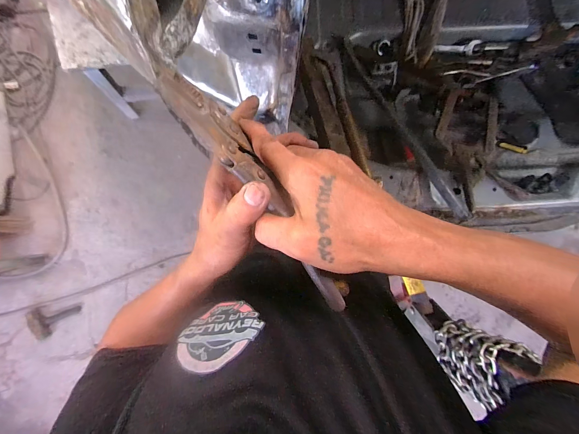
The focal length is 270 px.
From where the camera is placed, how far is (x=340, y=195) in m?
0.189

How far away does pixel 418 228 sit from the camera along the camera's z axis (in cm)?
19.6

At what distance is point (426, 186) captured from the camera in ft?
2.075

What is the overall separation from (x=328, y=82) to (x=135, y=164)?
3.745ft

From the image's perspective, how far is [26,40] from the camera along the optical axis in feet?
4.192

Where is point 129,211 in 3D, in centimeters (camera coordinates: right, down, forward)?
(-81.7, -2.6, 140.4)

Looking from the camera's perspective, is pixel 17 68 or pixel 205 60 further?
pixel 17 68

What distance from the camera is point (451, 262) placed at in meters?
0.188

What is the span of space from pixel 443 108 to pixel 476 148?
4.76 inches

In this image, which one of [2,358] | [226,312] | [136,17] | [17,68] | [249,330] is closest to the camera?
[136,17]

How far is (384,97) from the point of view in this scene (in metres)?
0.653

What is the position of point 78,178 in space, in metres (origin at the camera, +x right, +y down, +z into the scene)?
(-1.040, -0.189, 1.351)

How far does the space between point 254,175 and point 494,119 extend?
720mm

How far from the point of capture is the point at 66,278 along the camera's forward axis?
1406 millimetres

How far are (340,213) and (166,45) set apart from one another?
16.1 centimetres

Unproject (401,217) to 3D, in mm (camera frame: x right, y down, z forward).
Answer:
(81, 0, 198)

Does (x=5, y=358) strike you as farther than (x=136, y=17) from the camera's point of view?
Yes

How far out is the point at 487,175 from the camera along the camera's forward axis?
25.05 inches

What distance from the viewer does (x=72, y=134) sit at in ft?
4.349

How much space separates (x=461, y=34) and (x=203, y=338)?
88.3cm

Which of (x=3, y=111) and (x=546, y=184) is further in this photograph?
(x=3, y=111)

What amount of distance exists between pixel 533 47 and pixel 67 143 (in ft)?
5.932

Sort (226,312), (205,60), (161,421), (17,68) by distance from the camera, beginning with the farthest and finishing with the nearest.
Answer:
1. (17,68)
2. (205,60)
3. (226,312)
4. (161,421)
